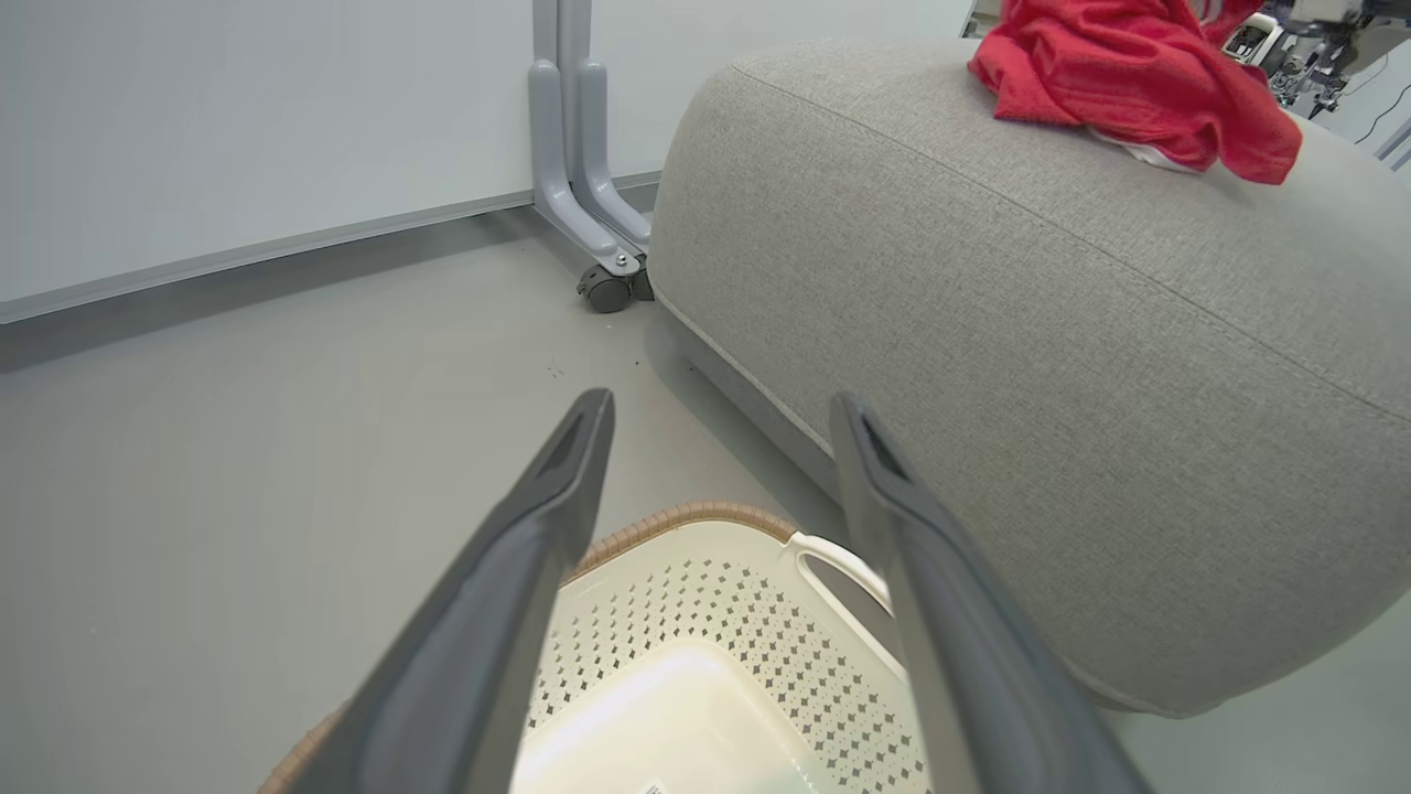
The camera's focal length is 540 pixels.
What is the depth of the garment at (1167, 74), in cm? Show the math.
True span ≈ 15.7 cm
Edges: (983, 40), (1270, 93)
Apparent span = √((1270 - 983)² + (93 - 40)²) = 292 px
Depth = focal length × true span / apparent span = 540 × 15.7 / 292 = 29.0 cm
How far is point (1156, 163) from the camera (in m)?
0.31
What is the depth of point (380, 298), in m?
0.62
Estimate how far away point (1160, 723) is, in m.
0.44
